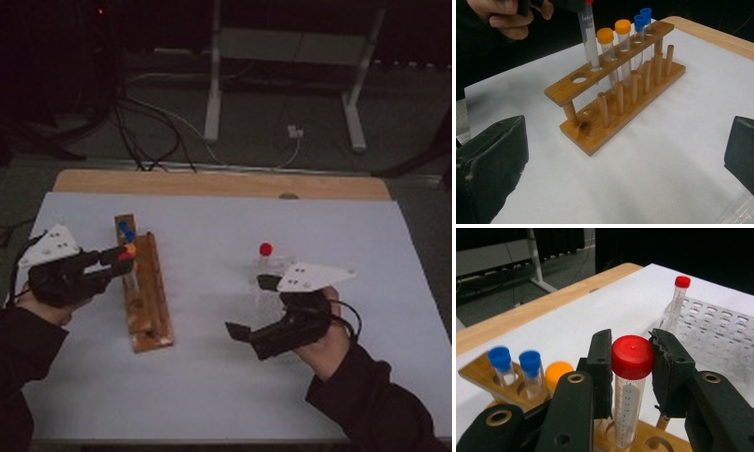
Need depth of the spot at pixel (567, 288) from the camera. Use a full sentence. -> The spot at pixel (567, 288) sits 56.1 centimeters from the camera.
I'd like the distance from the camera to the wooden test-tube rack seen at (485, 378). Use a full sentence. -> As far as I can tell, the wooden test-tube rack seen at (485, 378) is 19.2 centimeters from the camera.
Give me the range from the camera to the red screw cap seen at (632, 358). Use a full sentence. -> The picture puts the red screw cap seen at (632, 358) at a depth of 8.7 centimeters.
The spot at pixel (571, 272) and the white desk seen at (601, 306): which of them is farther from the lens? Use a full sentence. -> Of the spot at pixel (571, 272) and the white desk seen at (601, 306), the camera is farther from the spot at pixel (571, 272).
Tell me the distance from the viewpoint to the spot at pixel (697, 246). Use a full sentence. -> The spot at pixel (697, 246) is at a depth of 98.8 centimeters.
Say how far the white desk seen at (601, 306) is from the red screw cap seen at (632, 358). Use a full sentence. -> In the real scene, the white desk seen at (601, 306) and the red screw cap seen at (632, 358) are separated by 38.1 centimeters, point to point.
